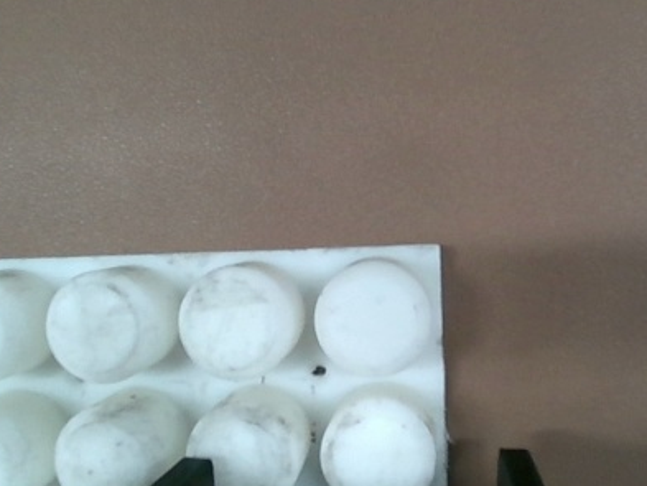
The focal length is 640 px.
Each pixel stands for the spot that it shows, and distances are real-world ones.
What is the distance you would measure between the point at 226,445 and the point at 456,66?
10.7 cm

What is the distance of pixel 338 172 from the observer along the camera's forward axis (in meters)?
0.165

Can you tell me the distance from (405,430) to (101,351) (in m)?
0.072

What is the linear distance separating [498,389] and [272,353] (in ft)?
0.191

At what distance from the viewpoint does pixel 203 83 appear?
17.0 cm

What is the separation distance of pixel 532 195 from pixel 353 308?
5.5 cm

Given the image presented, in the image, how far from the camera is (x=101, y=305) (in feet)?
0.499

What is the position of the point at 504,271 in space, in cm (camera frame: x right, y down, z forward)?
(4.6, 0.7, 15.8)

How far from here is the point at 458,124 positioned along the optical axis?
159mm

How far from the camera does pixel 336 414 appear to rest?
152 mm

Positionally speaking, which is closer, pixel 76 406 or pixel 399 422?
pixel 399 422

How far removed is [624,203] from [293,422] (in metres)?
0.098

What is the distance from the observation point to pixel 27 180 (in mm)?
179

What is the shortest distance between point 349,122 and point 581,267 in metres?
0.070

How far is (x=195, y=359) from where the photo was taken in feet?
0.501

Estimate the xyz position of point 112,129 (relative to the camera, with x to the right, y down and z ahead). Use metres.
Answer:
(-0.055, -0.030, 0.175)

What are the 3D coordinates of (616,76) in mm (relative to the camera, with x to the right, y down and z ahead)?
(73, -42, 152)

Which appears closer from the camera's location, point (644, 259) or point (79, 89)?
point (644, 259)

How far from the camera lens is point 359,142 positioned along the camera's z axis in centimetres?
16.3

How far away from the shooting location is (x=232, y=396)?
0.522 ft

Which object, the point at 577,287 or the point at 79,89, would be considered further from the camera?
the point at 79,89
